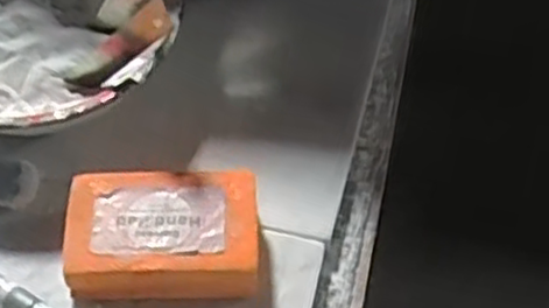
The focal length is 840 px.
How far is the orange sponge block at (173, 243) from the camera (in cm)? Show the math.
Opposite edges: (63, 237), (260, 234)
Physical size ≈ 9.8 cm
Apparent size = √((260 - 63)² + (237 - 234)²) = 197 px
Depth = focal length × physical size / apparent size = 840 × 9.8 / 197 = 41.8 cm
